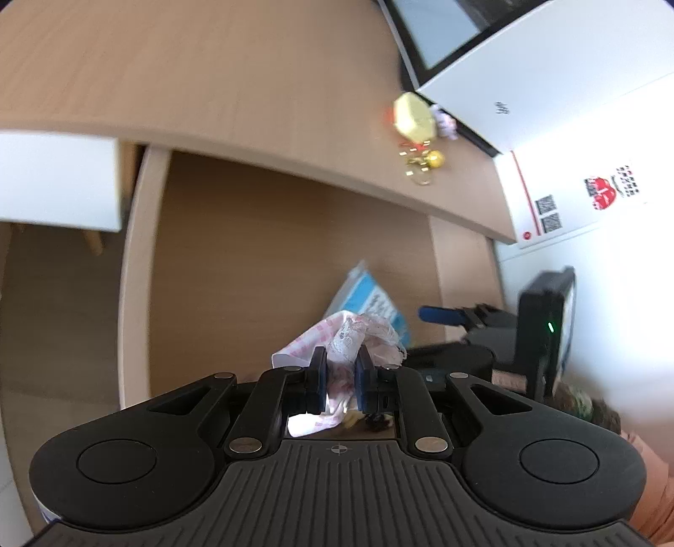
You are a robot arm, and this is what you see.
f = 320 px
Between the open drawer at [270, 253] and the point at [407, 250], the one closer to the camera is the open drawer at [270, 253].
In this image, the depth of the counter at [211, 76] is roughly nineteen centimetres.
The depth of the point at [353, 298] is twenty-nine centimetres.
The point at [290, 537] lies at roughly four centimetres from the camera.
Straight-line distance, the point at [81, 189] to the counter at [211, 76]: fourteen centimetres.
Comparing the point at [546, 259] with the point at [81, 189], the object at greater depth is the point at [546, 259].
The camera is separated from the point at [348, 201] by thirty-seven centimetres.
